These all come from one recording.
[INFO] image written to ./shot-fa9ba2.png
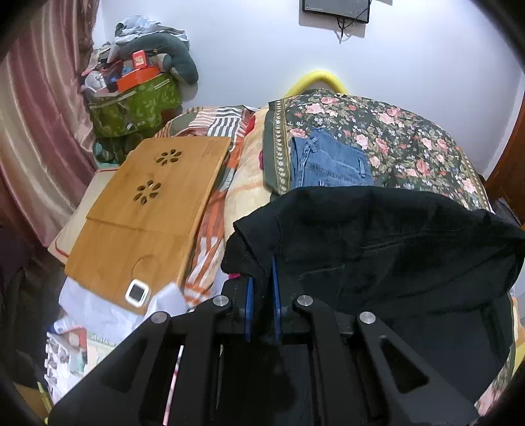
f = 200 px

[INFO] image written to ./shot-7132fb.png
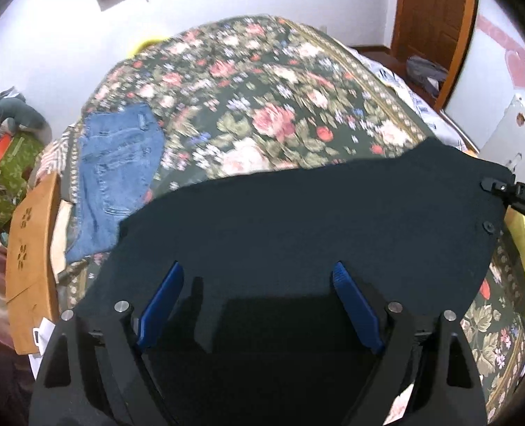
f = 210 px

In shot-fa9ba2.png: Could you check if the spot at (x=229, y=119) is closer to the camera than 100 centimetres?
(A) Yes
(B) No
A
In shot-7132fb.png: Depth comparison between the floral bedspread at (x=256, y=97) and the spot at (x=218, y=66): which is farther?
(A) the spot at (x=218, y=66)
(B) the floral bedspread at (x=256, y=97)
A
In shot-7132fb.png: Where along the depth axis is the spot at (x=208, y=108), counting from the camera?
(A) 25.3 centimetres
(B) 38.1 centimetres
A
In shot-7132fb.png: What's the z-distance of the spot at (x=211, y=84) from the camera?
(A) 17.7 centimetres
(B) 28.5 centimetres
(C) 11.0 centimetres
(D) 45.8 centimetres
B
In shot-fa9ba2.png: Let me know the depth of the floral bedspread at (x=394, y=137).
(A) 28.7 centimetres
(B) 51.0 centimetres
B
